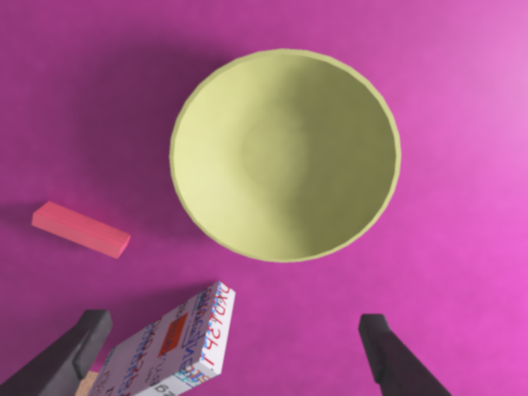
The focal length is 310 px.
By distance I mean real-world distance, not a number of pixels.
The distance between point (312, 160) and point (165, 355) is 22.5 cm.
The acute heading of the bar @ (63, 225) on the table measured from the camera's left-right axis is 27°.
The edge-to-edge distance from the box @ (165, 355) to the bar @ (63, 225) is 9.1 cm.
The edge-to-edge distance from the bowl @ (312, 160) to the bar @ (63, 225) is 9.2 cm.
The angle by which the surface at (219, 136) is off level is 35°.
